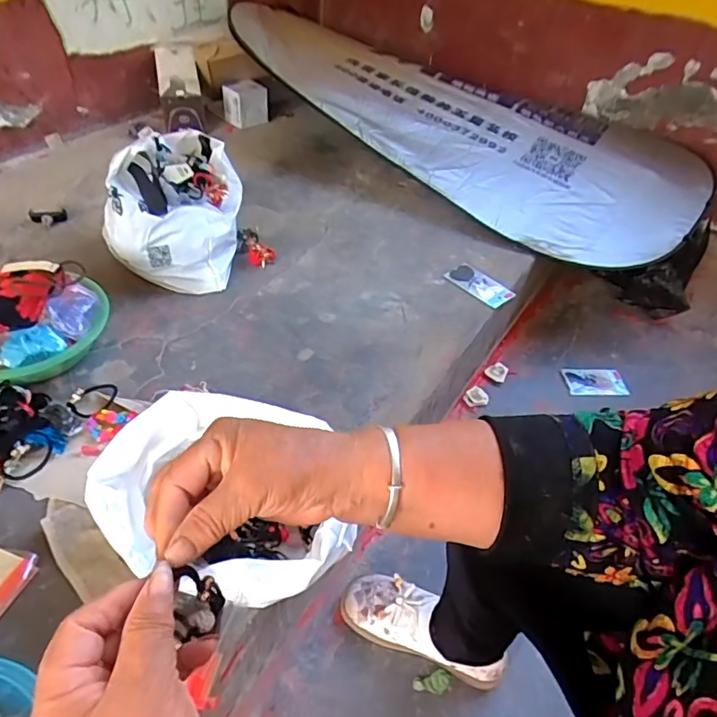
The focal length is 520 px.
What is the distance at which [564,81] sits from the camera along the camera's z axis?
1.65m

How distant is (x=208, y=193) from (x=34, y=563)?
0.72 m

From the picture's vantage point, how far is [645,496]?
318mm

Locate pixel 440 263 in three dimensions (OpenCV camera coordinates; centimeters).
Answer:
(17.7, -20.4, 112.2)

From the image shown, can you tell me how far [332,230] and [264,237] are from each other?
16.9 centimetres

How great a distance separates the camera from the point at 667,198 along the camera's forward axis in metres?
1.32

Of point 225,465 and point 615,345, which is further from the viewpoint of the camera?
point 615,345

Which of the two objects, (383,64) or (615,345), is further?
(383,64)

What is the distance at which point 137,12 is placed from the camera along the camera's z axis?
4.948ft

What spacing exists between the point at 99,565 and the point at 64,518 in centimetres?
7.7

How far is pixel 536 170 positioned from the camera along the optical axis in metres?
1.34

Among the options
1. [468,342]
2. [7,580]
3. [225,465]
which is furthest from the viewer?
[468,342]

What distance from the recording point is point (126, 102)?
1546 millimetres

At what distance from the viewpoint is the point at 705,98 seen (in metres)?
1.48

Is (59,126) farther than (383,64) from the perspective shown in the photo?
No

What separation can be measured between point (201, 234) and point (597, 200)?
3.149ft

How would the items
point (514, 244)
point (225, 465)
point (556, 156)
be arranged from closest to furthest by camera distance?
point (225, 465) < point (514, 244) < point (556, 156)

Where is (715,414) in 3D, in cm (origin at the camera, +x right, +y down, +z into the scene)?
(19.0, 3.0, 27.8)

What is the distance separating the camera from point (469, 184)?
1.28 m

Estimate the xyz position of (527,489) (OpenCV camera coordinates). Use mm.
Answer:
(105, 81, 325)

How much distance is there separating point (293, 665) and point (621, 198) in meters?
1.26

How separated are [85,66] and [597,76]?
147.7 cm

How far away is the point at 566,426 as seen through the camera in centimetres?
35.5
